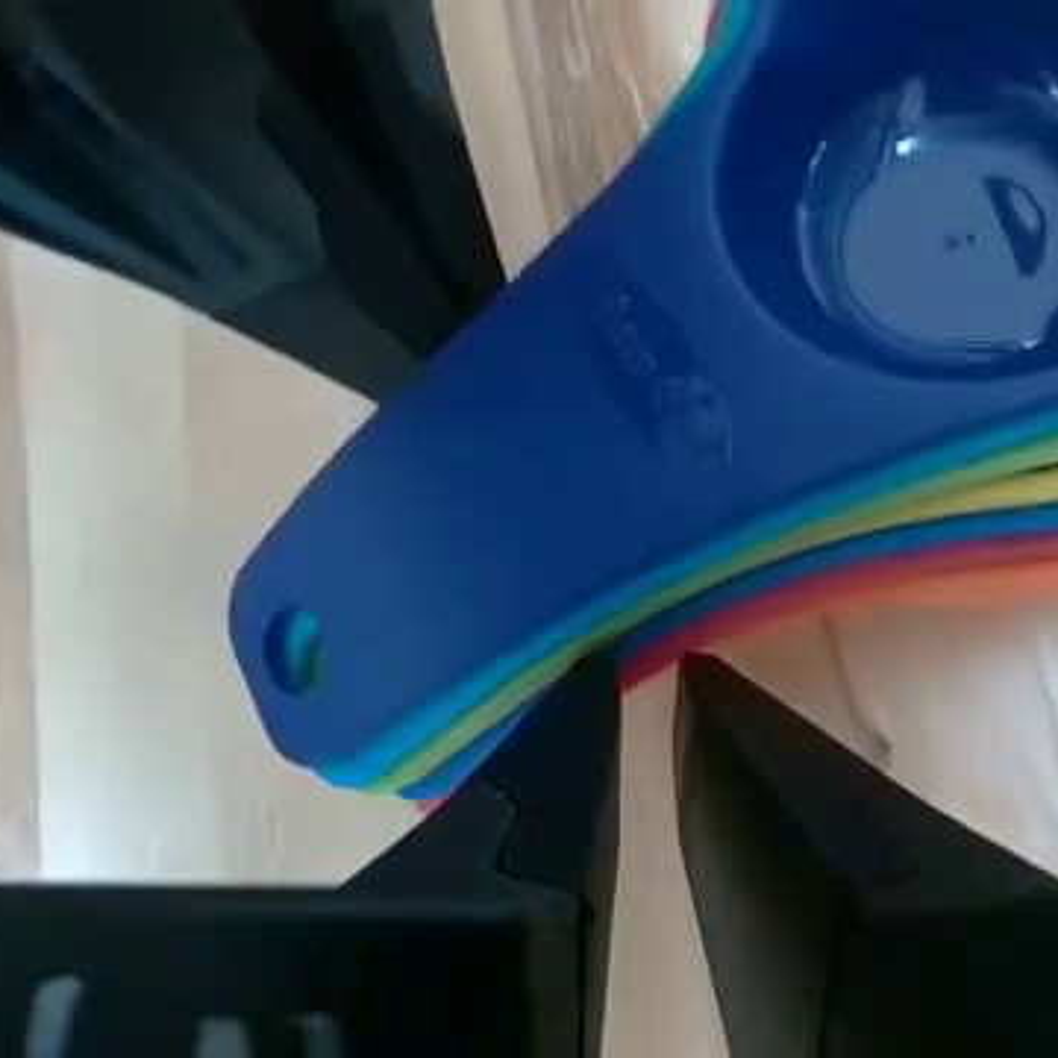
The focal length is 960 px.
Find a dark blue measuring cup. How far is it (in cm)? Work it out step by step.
Position in the image: (906, 260)
Edges: (672, 113), (863, 501)
Apparent span = √((863 - 672)² + (501 - 113)²) = 432 px
Physical span ≈ 4.5 cm
Distance = focal length · physical span / apparent span = 960 · 4.5 / 432 = 10.0 cm
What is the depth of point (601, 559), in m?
0.097
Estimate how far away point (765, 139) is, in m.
0.102
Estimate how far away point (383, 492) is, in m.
0.111
